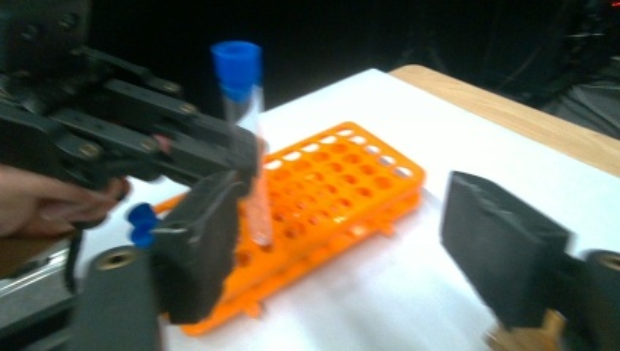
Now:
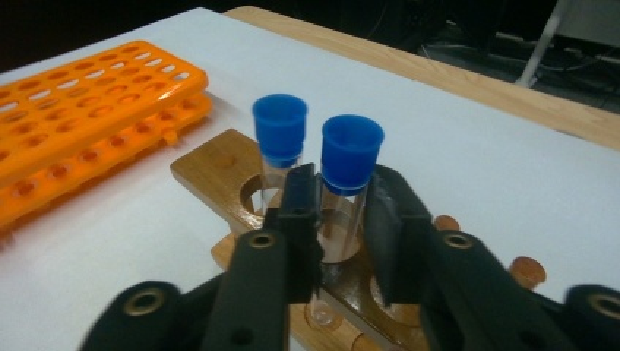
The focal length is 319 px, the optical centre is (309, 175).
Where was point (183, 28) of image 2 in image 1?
[363, 92]
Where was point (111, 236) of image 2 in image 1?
[346, 326]
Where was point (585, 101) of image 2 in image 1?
out of view
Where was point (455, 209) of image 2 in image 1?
out of view
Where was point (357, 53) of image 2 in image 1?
[552, 136]
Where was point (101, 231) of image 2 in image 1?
[336, 318]
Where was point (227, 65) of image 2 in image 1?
[416, 141]
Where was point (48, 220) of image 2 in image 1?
[288, 293]
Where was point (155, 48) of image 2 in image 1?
[367, 133]
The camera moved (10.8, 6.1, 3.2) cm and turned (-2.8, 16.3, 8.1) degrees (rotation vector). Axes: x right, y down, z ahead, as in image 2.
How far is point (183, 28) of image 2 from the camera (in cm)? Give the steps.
Match in image 1: (363, 92)
Lens distortion: small
With the camera's turn undone = (363, 92) rotated by (2.8, -16.3, -8.1) degrees = (258, 75)
Parallax in x = 258 − 183 = 75 px
Pixels from centre = 258 − 309 = -51 px
Depth = (focal length × move right − pixels from centre × move ahead) ÷ parallax = (319 × 10.8 − (-51) × 3.2) ÷ 75 = (3445.2 − (-163.2)) ÷ 75 = 3608.4 ÷ 75 = 48.1 cm
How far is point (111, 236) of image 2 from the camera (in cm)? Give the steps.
Match in image 1: (346, 326)
Lens distortion: small
With the camera's turn undone = (346, 326) rotated by (2.8, -16.3, -8.1) degrees = (275, 307)
Parallax in x = 275 − 111 = 164 px
Pixels from centre = 275 − 309 = -34 px
Depth = (focal length × move right − pixels from centre × move ahead) ÷ parallax = (319 × 10.8 − (-34) × 3.2) ÷ 164 = (3445.2 − (-108.8)) ÷ 164 = 3554 ÷ 164 = 21.7 cm
